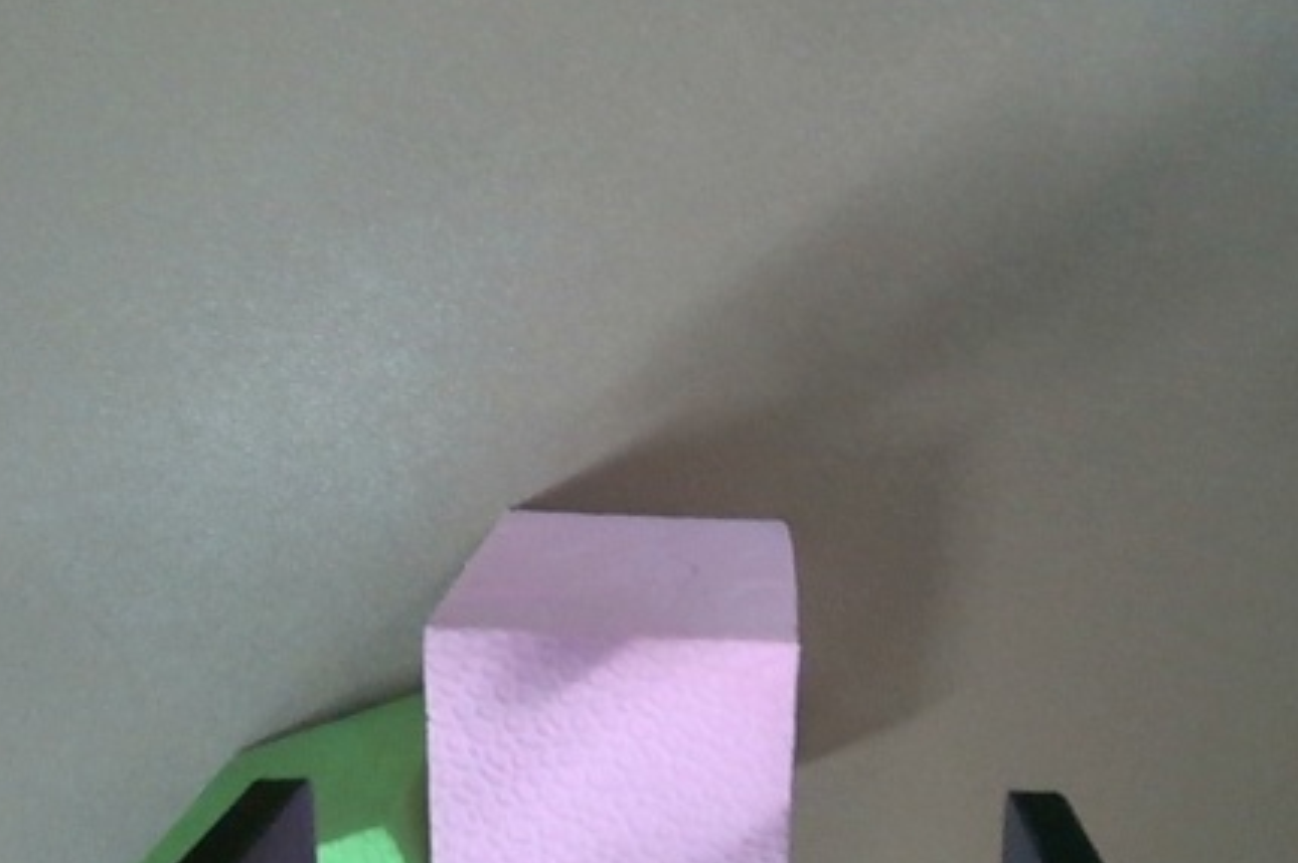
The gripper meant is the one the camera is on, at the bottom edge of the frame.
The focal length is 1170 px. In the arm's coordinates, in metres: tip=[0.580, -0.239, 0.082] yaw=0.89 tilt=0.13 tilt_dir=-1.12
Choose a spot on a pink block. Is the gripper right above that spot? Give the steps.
Pink block: at (608, 653)
Going straight down, the gripper lands at: (679, 758)
Error right in the picture ≈ -0.011 m
Error up in the picture ≈ 0.020 m
Picture right, in the arm's axes = (cos(yaw), sin(yaw)) = (cos(0.89), sin(0.89)) = (0.629, 0.777)
Picture up, in the arm's axes = (-sin(yaw), cos(yaw)) = (-0.777, 0.629)
Move = error right × picture right + error up × picture up = -0.011 × (0.629, 0.777) + 0.020 × (-0.777, 0.629) = (-0.022, 0.004) m
Target = tip + move = (0.580, -0.239) + (-0.022, 0.004) = (0.558, -0.235) m
Length of the move = √((-0.022)² + 0.004²) = 0.022 m
Lined up (within 0.02 m)? 0.022 ≥ 0.02, so no
